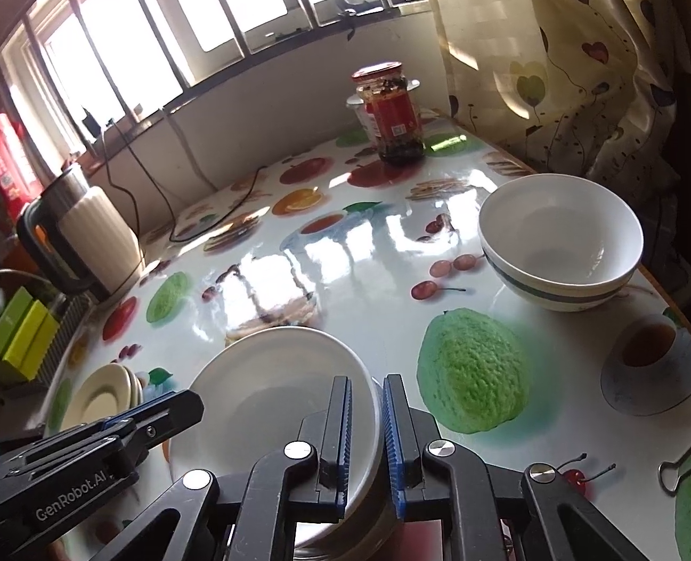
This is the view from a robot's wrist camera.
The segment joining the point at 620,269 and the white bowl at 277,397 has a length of 20.7 centimeters.
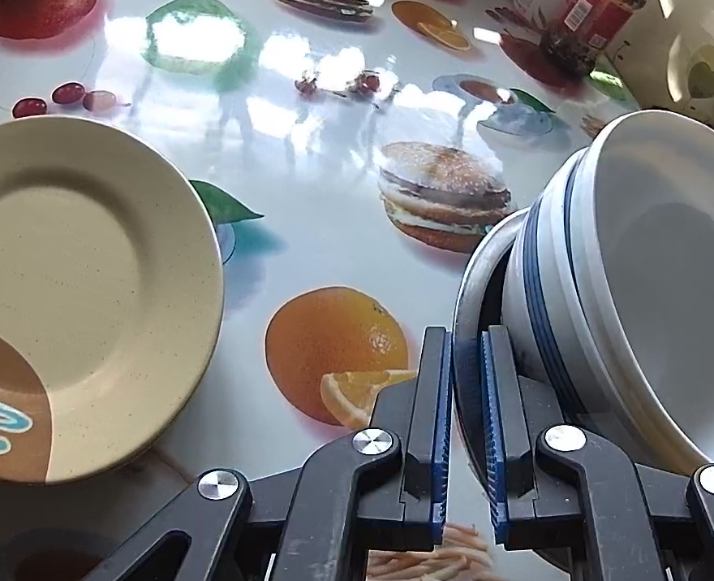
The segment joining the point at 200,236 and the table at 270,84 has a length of 14.1 centimeters.
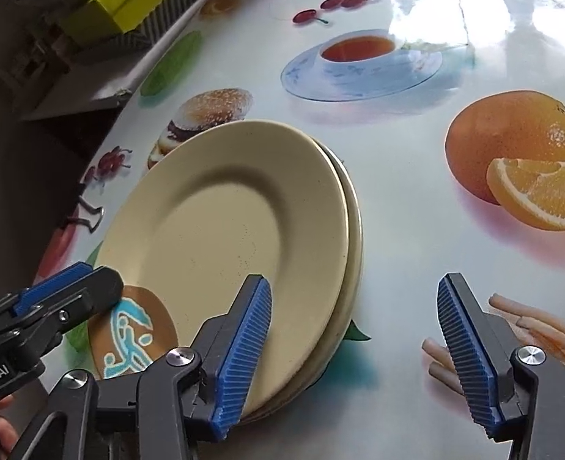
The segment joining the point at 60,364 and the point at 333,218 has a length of 24.5 centimeters.
